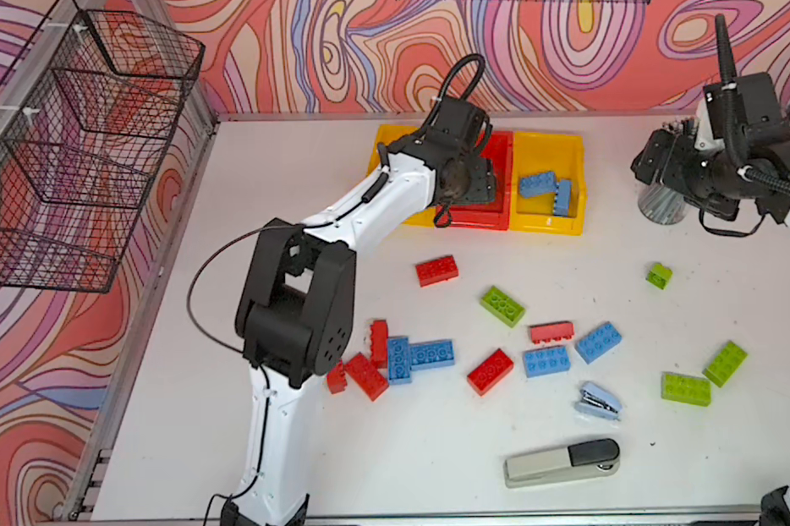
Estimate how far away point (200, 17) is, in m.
1.111
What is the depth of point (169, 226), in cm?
112.2
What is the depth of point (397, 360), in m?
0.906
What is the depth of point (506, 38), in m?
1.167
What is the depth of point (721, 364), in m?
0.893
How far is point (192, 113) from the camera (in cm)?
123.3
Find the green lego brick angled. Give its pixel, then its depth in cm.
(729, 358), 90.1 cm
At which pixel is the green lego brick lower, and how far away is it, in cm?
(692, 391), 86.7 cm
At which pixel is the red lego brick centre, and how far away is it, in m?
(483, 376), 0.878 m
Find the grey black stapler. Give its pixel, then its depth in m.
(598, 456), 0.780 m
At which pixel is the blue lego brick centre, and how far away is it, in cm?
(547, 359), 90.2 cm
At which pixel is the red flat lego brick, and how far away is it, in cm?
(545, 331), 92.5 cm
